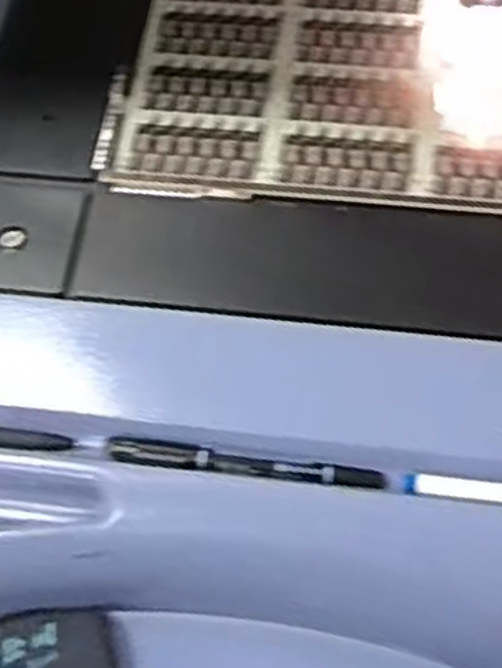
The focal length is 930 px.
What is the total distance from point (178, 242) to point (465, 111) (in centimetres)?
18.9

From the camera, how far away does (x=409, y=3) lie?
0.570 m

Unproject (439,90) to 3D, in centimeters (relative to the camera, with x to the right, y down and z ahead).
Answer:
(11.5, -14.8, 54.8)

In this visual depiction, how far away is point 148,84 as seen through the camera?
563mm

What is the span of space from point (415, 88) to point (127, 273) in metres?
0.206

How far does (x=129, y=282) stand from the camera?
0.531m

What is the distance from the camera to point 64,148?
1.829ft

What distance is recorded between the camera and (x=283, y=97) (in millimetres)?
551

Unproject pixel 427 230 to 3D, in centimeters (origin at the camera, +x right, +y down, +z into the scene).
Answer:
(10.0, -5.9, 52.1)

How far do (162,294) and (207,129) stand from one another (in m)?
0.104

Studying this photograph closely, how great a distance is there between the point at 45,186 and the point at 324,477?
23.4 cm

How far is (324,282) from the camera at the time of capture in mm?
533

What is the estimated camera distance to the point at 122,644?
48.5 centimetres

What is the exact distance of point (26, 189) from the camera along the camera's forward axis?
1.794 feet

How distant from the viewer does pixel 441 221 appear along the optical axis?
1.701ft

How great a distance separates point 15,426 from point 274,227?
0.572 feet

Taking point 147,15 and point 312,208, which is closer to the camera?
point 312,208

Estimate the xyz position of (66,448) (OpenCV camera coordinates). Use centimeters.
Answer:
(-9.4, 5.6, 49.4)

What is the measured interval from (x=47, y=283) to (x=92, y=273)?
25 mm

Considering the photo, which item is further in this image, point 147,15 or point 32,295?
point 147,15
